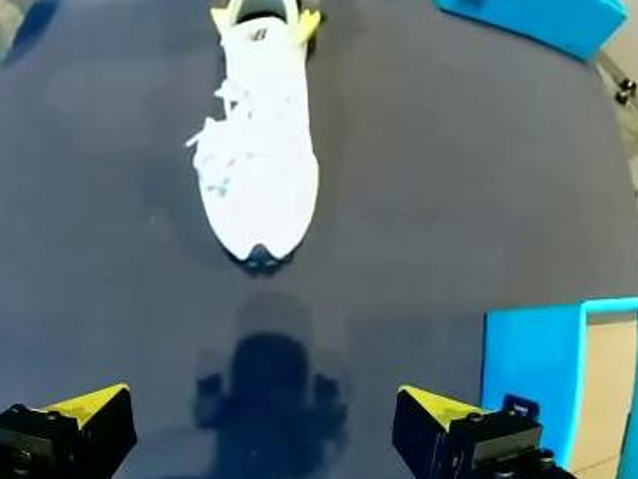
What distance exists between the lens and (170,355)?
30.6cm

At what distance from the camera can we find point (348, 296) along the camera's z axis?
13.29 inches

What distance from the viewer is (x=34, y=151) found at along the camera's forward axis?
1.081 feet

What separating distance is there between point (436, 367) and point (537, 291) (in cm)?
15.3

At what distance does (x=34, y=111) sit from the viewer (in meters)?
0.340

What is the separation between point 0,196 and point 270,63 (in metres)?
0.348

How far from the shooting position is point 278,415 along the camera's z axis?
0.307m

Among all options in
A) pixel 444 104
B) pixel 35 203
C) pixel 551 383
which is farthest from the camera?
pixel 444 104

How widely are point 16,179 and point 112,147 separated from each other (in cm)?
13.6

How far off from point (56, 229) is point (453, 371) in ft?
1.425

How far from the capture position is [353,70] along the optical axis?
0.391 meters

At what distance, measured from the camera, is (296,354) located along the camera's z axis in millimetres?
321

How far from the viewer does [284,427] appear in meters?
0.305

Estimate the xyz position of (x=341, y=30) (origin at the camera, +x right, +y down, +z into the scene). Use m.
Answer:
(0.036, -0.258, 0.404)

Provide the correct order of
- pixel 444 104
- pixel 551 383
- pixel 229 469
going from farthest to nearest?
pixel 444 104
pixel 229 469
pixel 551 383

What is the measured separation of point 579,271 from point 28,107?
72.3 cm

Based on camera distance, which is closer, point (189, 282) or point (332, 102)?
point (189, 282)

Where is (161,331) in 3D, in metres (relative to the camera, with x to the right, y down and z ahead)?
(-0.144, 0.085, 0.310)

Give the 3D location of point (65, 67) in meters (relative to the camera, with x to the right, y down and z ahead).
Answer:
(-0.318, -0.233, 0.357)

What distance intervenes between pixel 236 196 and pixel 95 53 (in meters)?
0.315

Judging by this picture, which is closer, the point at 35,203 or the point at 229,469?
the point at 229,469

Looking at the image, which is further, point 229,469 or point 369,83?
point 369,83

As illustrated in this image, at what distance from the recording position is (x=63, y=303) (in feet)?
0.988
